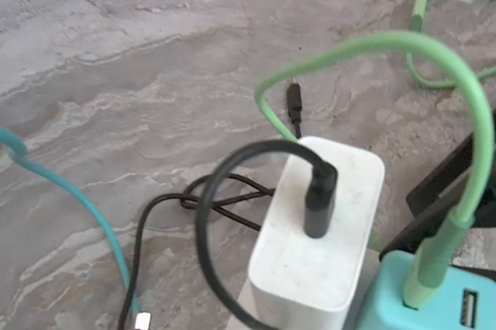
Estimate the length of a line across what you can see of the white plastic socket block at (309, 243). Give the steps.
True size ≈ 3.2 cm
Endpoints: (261, 227), (362, 261)
Apparent size = √((362 - 261)² + (261 - 227)²) = 107 px
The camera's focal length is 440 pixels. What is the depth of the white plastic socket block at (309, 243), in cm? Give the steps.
Distance = focal length · true size / apparent size = 440 · 3.2 / 107 = 13.2 cm
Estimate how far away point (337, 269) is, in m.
0.129
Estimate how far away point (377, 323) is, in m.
0.139
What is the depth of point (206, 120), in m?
0.257
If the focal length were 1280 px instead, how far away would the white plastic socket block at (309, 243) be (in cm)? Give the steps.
Distance = focal length · true size / apparent size = 1280 · 3.2 / 107 = 38.3 cm
